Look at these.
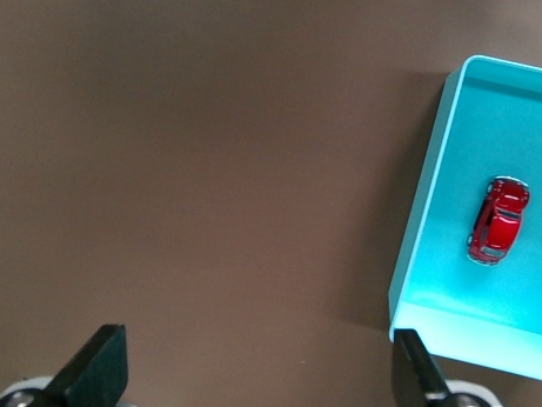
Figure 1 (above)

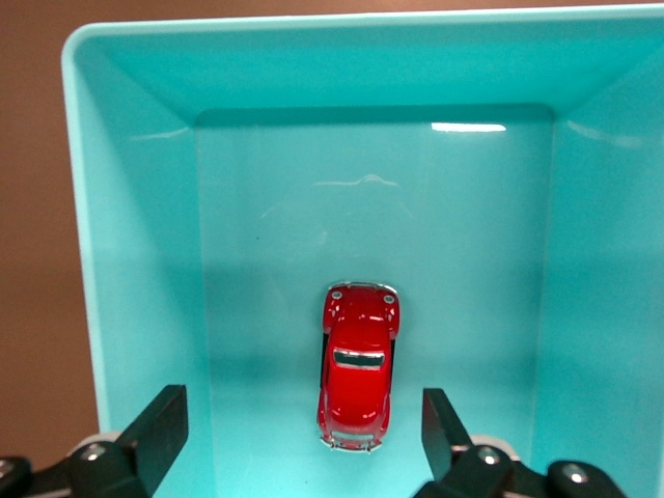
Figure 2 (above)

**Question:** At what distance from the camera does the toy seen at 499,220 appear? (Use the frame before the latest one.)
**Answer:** approximately 50.1 centimeters

